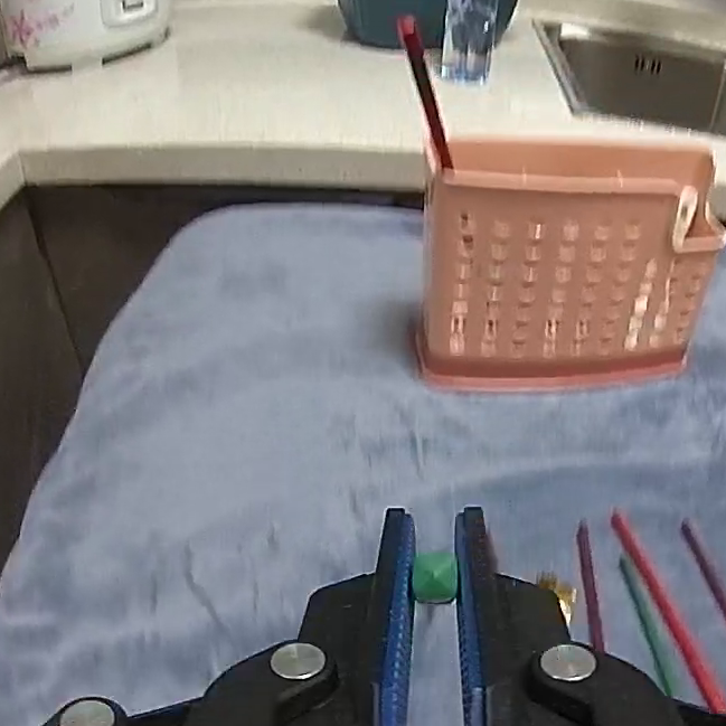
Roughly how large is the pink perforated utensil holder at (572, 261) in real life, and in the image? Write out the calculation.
Real size ≈ 15.6 cm
Opposite edges: (570, 386), (577, 142)
Size in the image = √((577 - 570)² + (386 - 142)²) = 244 px
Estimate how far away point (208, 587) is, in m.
0.314
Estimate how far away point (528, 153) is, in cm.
40.5
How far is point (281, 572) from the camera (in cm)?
32.5
